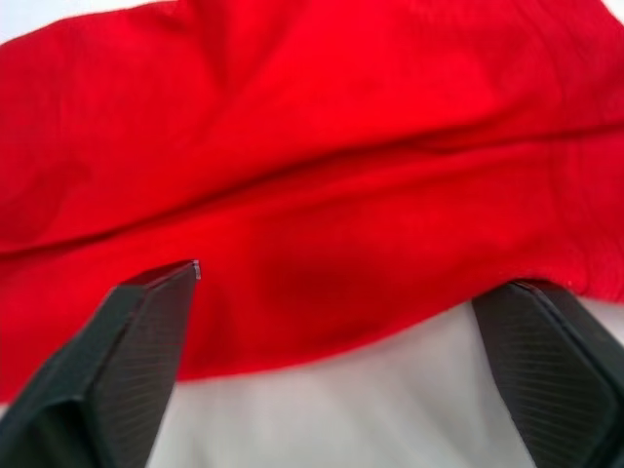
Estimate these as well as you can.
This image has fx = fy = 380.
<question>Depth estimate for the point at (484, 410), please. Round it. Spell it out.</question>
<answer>four inches</answer>
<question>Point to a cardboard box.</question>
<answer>not in this picture</answer>
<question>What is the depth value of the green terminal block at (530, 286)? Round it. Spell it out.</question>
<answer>no green terminal block in view</answer>
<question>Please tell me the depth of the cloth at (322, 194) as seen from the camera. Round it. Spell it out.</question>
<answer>four inches</answer>
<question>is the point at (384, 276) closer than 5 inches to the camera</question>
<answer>yes</answer>
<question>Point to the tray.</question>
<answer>not in the image</answer>
